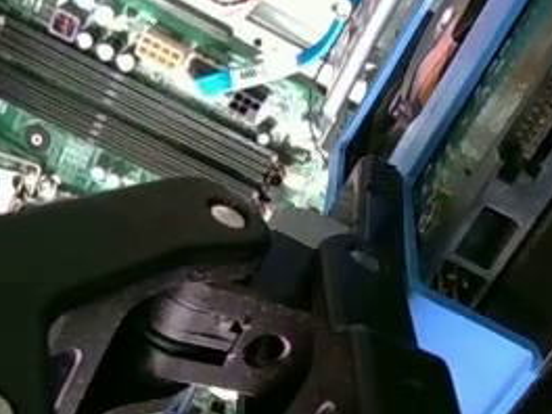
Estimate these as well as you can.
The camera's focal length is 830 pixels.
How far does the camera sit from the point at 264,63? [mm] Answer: 325 millimeters
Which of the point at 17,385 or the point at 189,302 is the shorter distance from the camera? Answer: the point at 17,385
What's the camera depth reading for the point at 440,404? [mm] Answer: 89 millimeters
